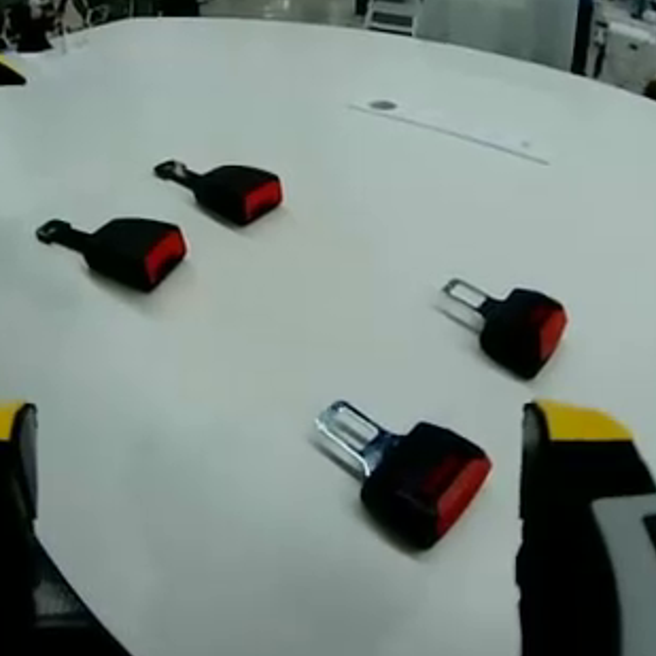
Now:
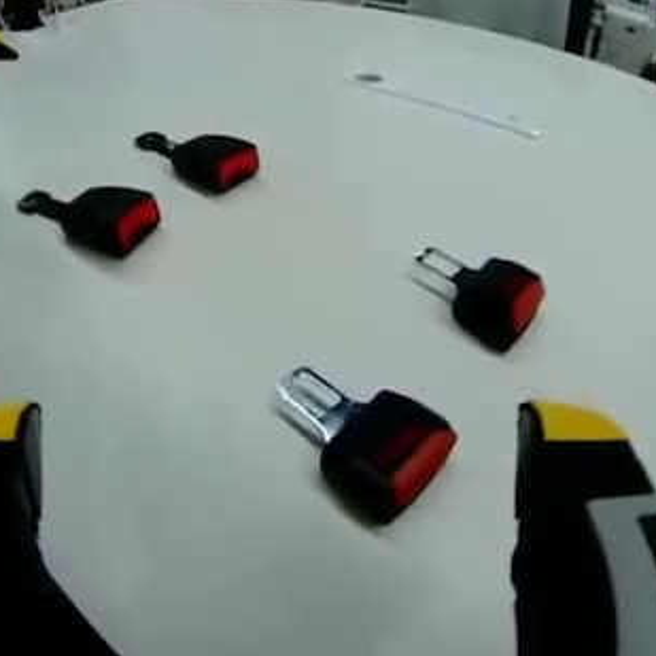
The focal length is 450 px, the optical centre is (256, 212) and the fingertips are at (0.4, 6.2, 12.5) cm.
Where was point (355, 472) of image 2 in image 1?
[397, 502]
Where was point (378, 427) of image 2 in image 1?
[417, 458]
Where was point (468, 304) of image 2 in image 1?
[495, 334]
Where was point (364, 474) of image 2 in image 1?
[406, 503]
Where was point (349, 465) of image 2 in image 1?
[391, 496]
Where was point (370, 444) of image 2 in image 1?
[411, 475]
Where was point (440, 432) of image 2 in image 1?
[476, 460]
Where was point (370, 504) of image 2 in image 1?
[411, 531]
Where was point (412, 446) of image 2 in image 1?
[451, 475]
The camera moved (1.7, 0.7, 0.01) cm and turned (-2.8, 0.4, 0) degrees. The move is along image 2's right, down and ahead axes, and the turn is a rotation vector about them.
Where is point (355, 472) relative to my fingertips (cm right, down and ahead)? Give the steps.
Same point in image 1: (397, 502)
Lens distortion: too large to triangulate
Estimated depth ≈ 15.5 cm
Right of the camera ≈ 3.9 cm
Down from the camera ≈ 10.4 cm
From the fingertips = (right, down, depth) − fingertips = (3.9, 10.4, 15.5) − (0.4, 6.2, 12.5) = (3.5, 4.2, 3.0) cm
Would the fingertips close on that exact spot? no
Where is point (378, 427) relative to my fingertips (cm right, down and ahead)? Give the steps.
Same point in image 1: (417, 458)
Lens distortion: too large to triangulate
Estimated depth ≈ 16.6 cm
Right of the camera ≈ 5.0 cm
Down from the camera ≈ 8.9 cm
From the fingertips = (right, down, depth) − fingertips = (5.0, 8.9, 16.6) − (0.4, 6.2, 12.5) = (4.6, 2.7, 4.1) cm
Would the fingertips close on that exact spot? no
